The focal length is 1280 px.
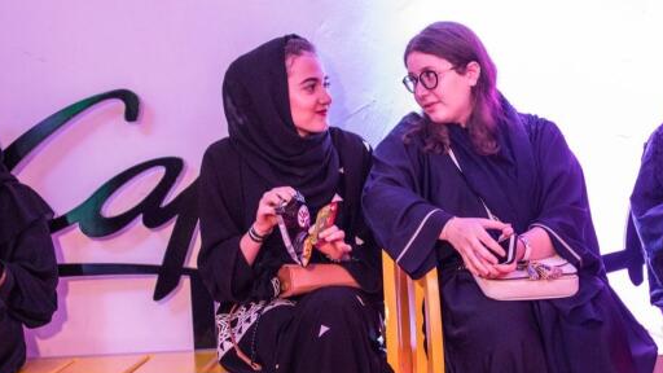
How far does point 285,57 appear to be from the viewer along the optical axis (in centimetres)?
365

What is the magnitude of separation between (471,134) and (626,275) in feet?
3.41

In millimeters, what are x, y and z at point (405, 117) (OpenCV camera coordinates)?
(209, -194, 3610)

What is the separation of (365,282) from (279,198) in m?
0.34

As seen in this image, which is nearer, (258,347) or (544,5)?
(258,347)

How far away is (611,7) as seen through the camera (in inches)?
166

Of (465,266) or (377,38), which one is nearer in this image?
(465,266)

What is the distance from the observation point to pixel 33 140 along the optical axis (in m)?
4.15

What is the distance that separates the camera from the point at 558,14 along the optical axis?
422 centimetres

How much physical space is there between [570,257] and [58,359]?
169cm

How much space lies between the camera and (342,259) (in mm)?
3506

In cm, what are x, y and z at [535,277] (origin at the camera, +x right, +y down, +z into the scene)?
(52, 23, 322)

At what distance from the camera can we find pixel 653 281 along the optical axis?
371 centimetres

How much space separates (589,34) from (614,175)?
18.7 inches

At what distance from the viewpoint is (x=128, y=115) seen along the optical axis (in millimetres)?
4141

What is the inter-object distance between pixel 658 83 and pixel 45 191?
2.02 m

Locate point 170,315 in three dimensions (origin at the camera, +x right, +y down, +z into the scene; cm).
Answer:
(-51, 41, 416)

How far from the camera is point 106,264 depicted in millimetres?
4161

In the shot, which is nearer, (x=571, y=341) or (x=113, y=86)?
(x=571, y=341)

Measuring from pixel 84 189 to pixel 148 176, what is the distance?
0.20m

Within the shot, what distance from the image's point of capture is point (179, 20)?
13.7 feet
